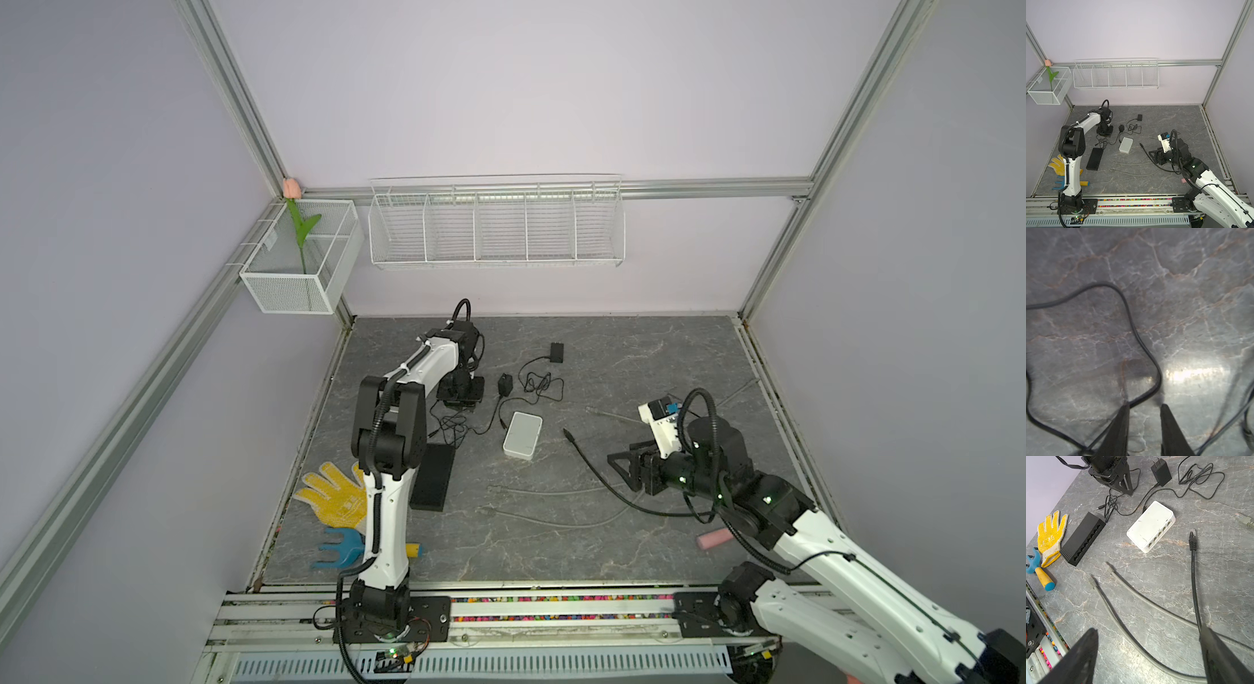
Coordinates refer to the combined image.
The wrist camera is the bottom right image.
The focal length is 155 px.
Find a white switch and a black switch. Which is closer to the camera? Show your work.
White switch: at (1152, 524), depth ≈ 34.3 cm
Black switch: at (1083, 537), depth ≈ 42.4 cm
Depths: 34.3 < 42.4
Closer to the camera: white switch
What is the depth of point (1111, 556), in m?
0.385
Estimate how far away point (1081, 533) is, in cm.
43.6
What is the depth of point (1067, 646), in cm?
35.2
